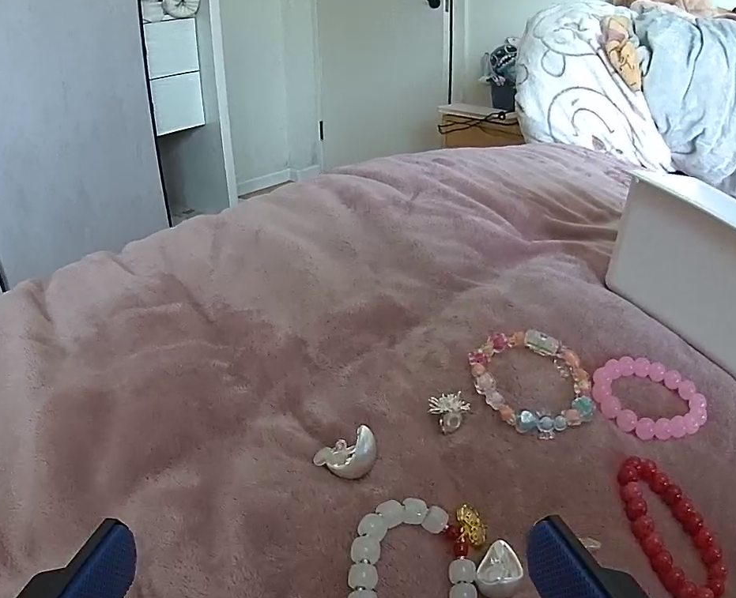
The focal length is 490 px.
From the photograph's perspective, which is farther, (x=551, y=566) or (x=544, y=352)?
(x=544, y=352)

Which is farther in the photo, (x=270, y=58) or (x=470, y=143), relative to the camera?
(x=270, y=58)

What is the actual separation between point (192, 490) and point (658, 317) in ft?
1.128

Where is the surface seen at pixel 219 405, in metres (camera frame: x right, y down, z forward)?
(-0.071, 0.050, 0.222)

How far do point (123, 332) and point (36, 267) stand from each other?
1.290 metres

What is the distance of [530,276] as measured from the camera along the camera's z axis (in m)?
0.353

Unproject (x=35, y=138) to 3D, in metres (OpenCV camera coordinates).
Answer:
(-0.910, -0.503, 1.088)

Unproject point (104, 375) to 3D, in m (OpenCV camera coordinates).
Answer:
(-0.136, 0.036, 0.224)

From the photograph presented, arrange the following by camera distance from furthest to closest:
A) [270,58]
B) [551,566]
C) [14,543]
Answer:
[270,58] → [14,543] → [551,566]

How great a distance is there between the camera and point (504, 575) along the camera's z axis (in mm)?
156

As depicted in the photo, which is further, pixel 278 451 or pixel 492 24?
pixel 492 24

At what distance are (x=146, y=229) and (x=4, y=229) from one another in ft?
1.605

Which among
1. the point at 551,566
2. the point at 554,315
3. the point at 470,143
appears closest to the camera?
the point at 551,566

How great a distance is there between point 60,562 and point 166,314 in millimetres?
157

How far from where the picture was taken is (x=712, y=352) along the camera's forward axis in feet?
0.959

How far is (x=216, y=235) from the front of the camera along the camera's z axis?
0.359 m

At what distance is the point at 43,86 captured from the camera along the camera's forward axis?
105.3 centimetres

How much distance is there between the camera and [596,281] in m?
0.371

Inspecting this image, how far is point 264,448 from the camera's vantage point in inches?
8.01

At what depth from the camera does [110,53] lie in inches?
46.14

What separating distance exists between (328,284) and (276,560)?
0.624ft

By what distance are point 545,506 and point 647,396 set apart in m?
0.115

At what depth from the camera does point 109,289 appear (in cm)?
28.7
